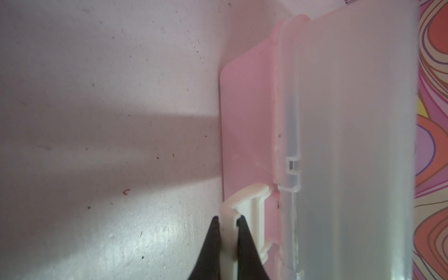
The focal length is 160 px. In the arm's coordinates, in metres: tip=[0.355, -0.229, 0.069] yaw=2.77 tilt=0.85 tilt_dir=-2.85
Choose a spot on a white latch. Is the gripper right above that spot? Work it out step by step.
White latch: at (244, 201)
Where the gripper would land: (180, 200)
Gap right in the image: about 0.008 m
Gap up in the image: about 0.014 m
Image right, in the arm's axes = (cos(yaw), sin(yaw)) = (cos(2.77), sin(2.77)) = (-0.932, 0.363)
Image up, in the arm's axes = (-sin(yaw), cos(yaw)) = (-0.363, -0.932)
Move = gap right * image right + gap up * image up = 0.008 * (-0.932, 0.363) + 0.014 * (-0.363, -0.932) = (-0.013, -0.010) m
Goal = tip + move = (0.355, -0.229) + (-0.013, -0.010) = (0.342, -0.239) m
Length of the move = sqrt((-0.013)^2 + (-0.010)^2) = 0.016 m
Lined up (within 0.02 m)? 0.016 < 0.02, so yes
